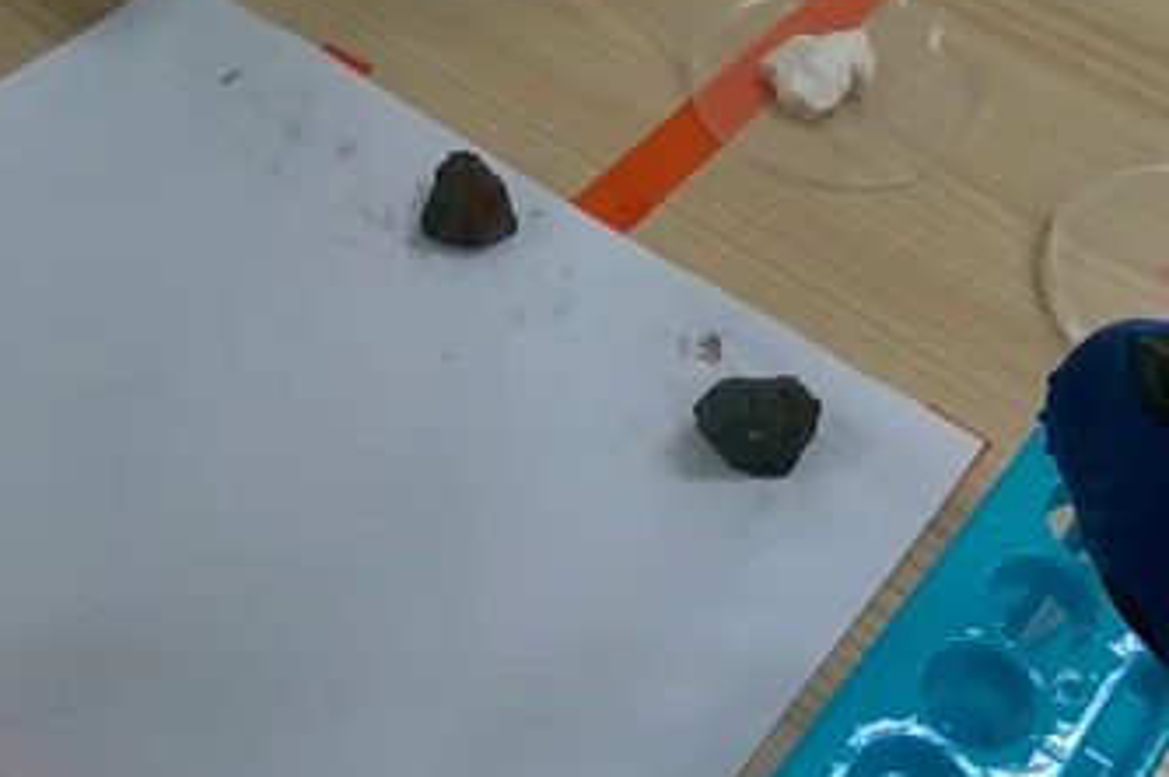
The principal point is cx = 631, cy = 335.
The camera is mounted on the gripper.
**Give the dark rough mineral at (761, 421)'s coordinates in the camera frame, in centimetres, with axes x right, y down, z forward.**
(3.1, 2.1, 33.3)

